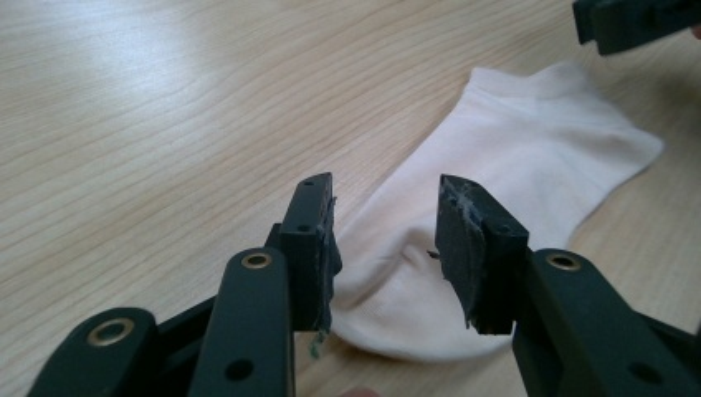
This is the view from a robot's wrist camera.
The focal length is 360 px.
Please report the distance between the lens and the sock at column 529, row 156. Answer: About 0.168 m.
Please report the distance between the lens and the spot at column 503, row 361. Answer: About 0.117 m.
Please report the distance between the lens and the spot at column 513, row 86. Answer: About 0.198 m.
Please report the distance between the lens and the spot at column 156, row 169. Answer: About 0.141 m.
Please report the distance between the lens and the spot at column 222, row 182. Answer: About 0.142 m.
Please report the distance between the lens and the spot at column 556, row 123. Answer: About 0.183 m.
